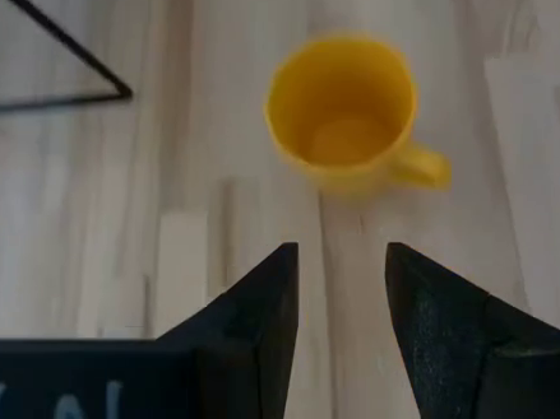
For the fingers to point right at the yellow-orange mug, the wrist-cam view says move up.
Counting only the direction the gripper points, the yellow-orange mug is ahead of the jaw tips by 212 mm.
